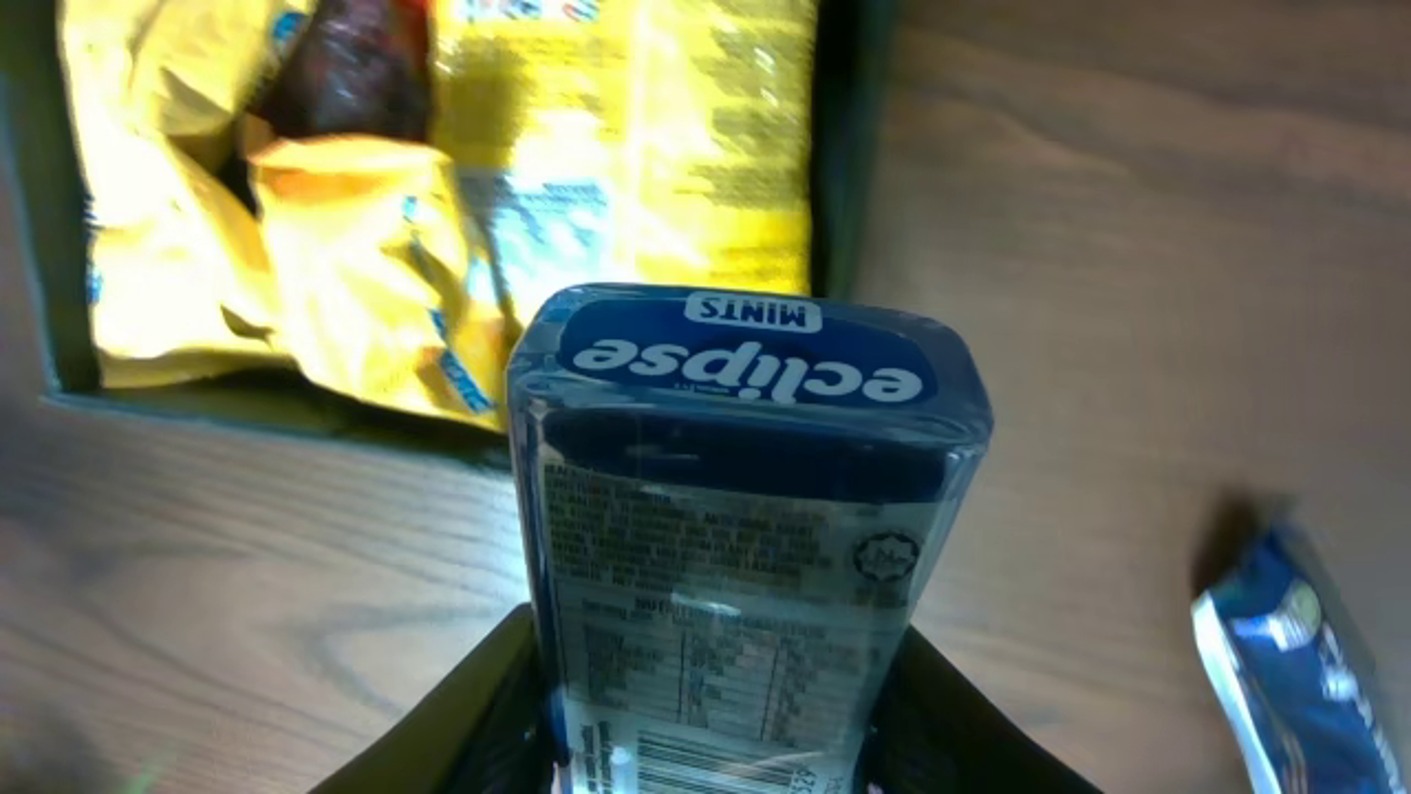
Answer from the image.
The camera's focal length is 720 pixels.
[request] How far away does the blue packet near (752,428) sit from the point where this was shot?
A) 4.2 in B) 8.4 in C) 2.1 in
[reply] C
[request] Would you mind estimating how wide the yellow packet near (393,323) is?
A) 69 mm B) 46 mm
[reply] B
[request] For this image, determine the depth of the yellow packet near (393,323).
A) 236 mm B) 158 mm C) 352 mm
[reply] B
